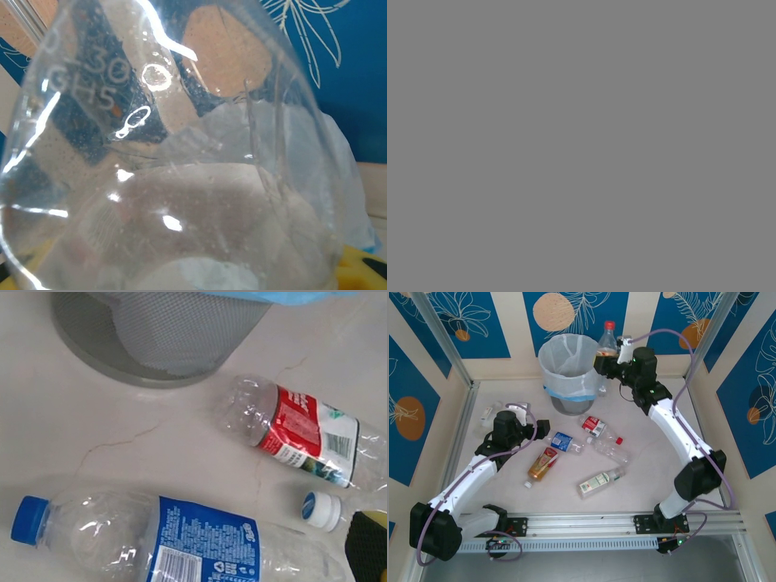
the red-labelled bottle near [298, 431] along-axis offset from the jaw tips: 22.1 centimetres.
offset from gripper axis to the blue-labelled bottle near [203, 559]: Right by 3.0 centimetres, then down by 14.3 centimetres.
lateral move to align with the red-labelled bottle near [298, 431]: Right by 12.6 centimetres.
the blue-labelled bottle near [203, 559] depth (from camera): 25.6 centimetres.
